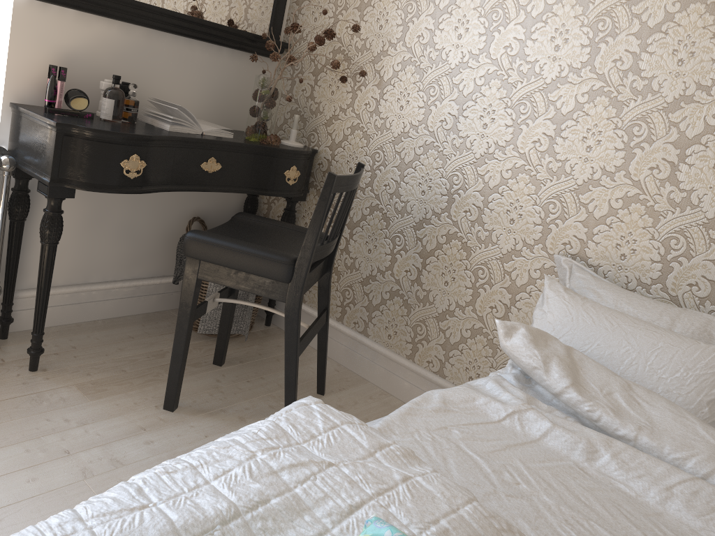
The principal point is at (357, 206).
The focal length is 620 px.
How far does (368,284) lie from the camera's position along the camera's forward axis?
2.46 metres

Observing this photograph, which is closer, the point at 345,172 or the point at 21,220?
the point at 21,220

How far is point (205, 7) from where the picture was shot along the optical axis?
245cm

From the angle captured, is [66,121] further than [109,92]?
No

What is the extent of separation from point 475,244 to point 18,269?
1622 millimetres

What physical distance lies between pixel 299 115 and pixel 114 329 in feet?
3.71

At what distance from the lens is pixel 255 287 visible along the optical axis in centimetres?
182

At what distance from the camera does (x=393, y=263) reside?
2.38 meters

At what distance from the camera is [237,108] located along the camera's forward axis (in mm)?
2709

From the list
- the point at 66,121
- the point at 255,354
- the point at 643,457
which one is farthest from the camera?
the point at 255,354

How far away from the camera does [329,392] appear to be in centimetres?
228

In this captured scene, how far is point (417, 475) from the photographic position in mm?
922

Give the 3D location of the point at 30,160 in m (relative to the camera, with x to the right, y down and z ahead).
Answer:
(-1.03, -0.14, 1.93)

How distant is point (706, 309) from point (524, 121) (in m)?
0.78

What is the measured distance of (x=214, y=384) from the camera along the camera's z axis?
7.10ft

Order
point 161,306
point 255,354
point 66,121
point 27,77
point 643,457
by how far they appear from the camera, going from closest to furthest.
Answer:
point 643,457 → point 66,121 → point 27,77 → point 255,354 → point 161,306

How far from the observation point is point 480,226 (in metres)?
2.14

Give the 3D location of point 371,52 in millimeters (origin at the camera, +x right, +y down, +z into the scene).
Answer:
(54, -612, 2457)

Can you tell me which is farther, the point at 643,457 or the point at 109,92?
the point at 109,92

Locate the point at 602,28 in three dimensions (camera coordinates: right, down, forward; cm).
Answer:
(74, -54, 187)

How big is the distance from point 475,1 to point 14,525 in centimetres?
201

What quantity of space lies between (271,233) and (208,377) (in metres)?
0.58

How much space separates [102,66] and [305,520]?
1.88 metres
